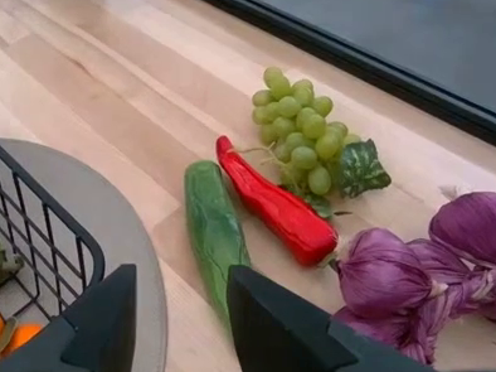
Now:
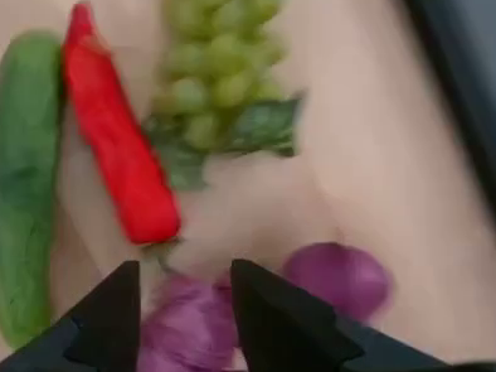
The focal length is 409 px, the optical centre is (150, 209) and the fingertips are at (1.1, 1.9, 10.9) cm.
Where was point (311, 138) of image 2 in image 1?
[395, 175]
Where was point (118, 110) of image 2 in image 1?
[264, 182]
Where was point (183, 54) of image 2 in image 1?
[288, 141]
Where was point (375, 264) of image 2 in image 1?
out of view
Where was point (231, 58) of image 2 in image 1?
[319, 126]
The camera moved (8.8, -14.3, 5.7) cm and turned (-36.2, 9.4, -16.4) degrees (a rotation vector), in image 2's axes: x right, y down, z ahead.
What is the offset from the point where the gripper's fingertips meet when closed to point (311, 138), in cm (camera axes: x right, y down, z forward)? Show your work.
Same point in image 1: (395, 175)
Lens distortion: small
With the camera's turn undone = (395, 175) rotated by (36.2, -9.4, 16.4) degrees = (393, -38)
Shift in y = -38 - 138 = -176 px
Pixels from centre = -38 - 209 = -247 px
Depth = (focal length × move down - pixels from centre × move ahead) / shift = (409 × (-14.3) - (-247) × 5.7) / (-176) = (-5848.7 - (-1407.9)) / (-176) = -4440.8 / (-176) = 25.2 cm
Right of the camera = (x - centre x) × depth / focal length = (311 - 150) × 25.2 / 409 = 9.9 cm
Down from the camera = (y - centre y) × depth / focal length = (138 - 209) × 25.2 / 409 = -4.4 cm
Offset = (right, down, depth) - fingertips = (9.9, -4.4, 25.2) - (1.1, 1.9, 10.9) = (8.8, -6.3, 14.3) cm
If I closed now, would that point be between the fingertips? no
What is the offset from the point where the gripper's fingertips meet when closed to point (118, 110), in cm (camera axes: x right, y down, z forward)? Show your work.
Same point in image 1: (264, 182)
Lens distortion: small
With the camera's turn undone = (264, 182) rotated by (36.2, -9.4, 16.4) degrees = (260, -85)
Shift in y = -85 - 110 = -195 px
Pixels from centre = -85 - 209 = -294 px
Depth = (focal length × move down - pixels from centre × move ahead) / shift = (409 × (-14.3) - (-294) × 5.7) / (-195) = (-5848.7 - (-1675.8)) / (-195) = -4172.9 / (-195) = 21.4 cm
Right of the camera = (x - centre x) × depth / focal length = (118 - 150) × 21.4 / 409 = -1.7 cm
Down from the camera = (y - centre y) × depth / focal length = (110 - 209) × 21.4 / 409 = -5.2 cm
Offset = (right, down, depth) - fingertips = (-1.7, -5.2, 21.4) - (1.1, 1.9, 10.9) = (-2.8, -7.1, 10.5) cm
If I closed now, would that point be between the fingertips? no
